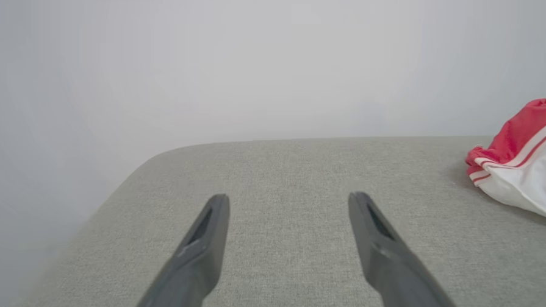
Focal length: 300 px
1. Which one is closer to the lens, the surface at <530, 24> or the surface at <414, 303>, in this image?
surface at <414, 303>
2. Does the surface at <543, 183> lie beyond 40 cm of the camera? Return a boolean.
False
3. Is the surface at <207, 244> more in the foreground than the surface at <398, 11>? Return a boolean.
True
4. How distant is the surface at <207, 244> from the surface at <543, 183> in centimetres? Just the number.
34.9
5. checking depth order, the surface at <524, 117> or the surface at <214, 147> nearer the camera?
surface at <524, 117>
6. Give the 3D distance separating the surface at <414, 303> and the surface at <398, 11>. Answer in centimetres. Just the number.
60.5
